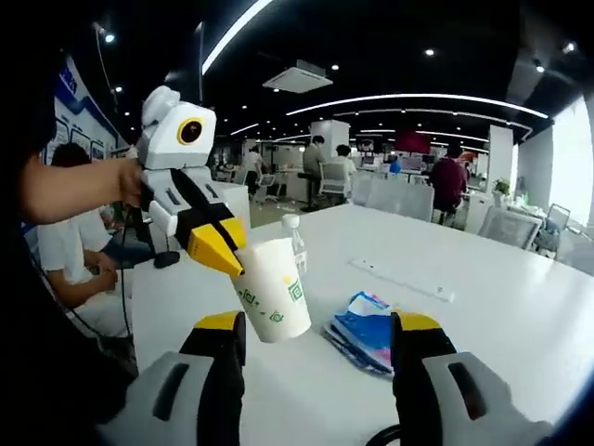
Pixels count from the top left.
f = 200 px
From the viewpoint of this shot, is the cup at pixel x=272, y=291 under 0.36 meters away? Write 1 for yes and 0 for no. 1
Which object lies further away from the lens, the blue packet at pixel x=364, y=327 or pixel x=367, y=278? pixel x=367, y=278
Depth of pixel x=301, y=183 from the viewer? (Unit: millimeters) 4244 millimeters
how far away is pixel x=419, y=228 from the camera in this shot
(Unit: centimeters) 82.1 centimeters
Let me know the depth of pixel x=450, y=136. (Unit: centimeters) 417.0 centimeters
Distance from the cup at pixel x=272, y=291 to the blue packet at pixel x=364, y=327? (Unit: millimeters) 192 millimeters
